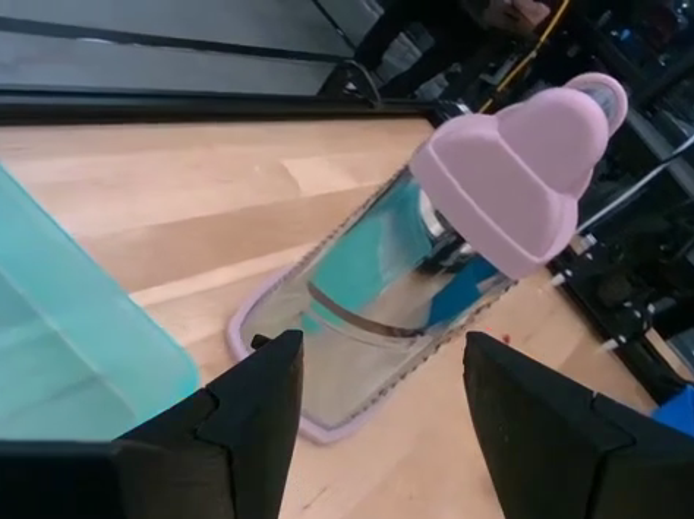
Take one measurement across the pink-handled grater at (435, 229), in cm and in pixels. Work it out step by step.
Actual size: about 7.9 cm
Edge pixels: (390, 179), (496, 297)
Apparent size = sqrt((496 - 390)^2 + (297 - 179)^2) = 159 px
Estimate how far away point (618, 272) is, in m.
0.62
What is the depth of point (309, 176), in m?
0.48
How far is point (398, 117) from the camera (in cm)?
67.9
